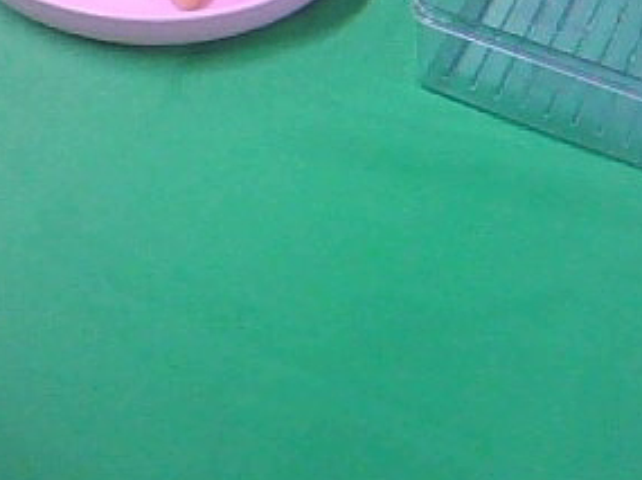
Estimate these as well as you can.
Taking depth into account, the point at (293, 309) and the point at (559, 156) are 126 millimeters apart.
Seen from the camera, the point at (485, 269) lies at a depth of 411 millimeters.
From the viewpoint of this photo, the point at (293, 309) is 400 millimeters away.
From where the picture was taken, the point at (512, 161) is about 440 millimeters away.
